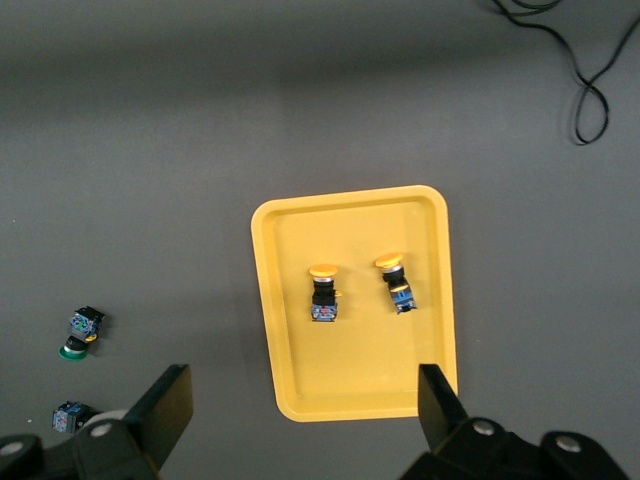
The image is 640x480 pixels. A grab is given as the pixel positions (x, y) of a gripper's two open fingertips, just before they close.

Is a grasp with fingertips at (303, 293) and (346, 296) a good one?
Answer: Yes

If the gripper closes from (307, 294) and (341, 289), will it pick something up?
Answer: Yes

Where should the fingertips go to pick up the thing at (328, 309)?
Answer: [[307, 292], [342, 291]]

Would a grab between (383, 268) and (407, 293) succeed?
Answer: No

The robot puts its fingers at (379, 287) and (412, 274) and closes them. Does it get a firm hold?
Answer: Yes

